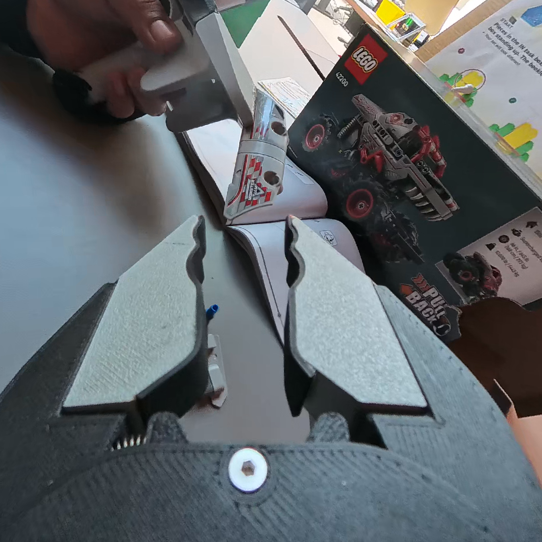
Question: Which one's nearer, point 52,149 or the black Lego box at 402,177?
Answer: Point 52,149 is closer.

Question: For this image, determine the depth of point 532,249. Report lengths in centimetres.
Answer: About 23.7 cm from the camera.

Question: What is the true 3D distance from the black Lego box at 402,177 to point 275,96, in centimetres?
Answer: Roughly 25.6 cm in a straight line.

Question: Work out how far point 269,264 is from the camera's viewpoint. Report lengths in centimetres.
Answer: About 23.4 cm from the camera.

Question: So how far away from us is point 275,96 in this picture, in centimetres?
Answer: 44.1 cm, roughly.

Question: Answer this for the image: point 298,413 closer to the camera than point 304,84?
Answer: yes

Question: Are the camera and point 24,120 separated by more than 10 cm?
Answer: yes

